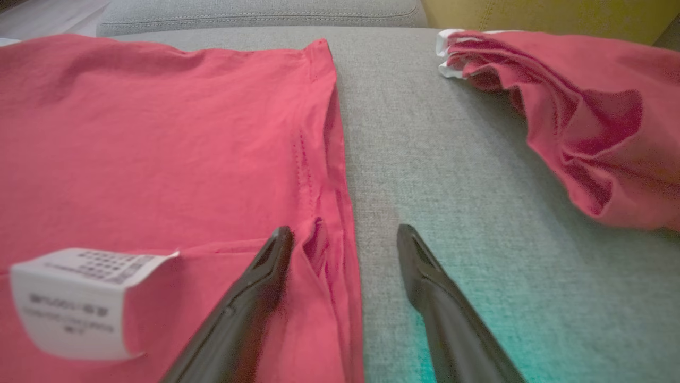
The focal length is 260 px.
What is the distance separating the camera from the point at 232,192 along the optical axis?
0.113m

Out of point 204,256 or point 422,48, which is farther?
point 422,48

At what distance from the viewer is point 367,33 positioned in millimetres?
233

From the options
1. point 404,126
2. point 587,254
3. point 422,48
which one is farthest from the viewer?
point 422,48

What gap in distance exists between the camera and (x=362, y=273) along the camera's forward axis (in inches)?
3.71

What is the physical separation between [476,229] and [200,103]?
154mm

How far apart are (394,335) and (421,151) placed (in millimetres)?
87

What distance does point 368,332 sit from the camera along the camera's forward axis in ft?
0.274

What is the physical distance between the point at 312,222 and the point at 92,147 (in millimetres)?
116

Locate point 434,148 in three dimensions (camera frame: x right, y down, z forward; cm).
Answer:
(4.8, -3.2, 13.2)

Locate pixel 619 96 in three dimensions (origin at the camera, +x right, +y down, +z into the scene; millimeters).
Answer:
(92, -38, 81)

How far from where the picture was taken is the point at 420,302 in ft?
0.266

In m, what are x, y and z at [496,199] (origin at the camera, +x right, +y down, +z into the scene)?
(0.069, -0.006, 0.115)

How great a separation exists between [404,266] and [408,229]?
0.015 metres

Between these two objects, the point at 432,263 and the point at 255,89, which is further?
the point at 255,89

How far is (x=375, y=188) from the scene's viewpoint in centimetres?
11.6

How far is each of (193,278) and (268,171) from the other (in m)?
0.053

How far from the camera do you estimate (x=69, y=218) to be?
101 mm

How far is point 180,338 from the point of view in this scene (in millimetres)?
80

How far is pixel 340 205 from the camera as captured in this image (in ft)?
0.353

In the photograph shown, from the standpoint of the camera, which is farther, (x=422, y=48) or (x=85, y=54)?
(x=422, y=48)

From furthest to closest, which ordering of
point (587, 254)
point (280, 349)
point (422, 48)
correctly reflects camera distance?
point (422, 48) → point (587, 254) → point (280, 349)

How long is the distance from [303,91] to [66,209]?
0.122 metres
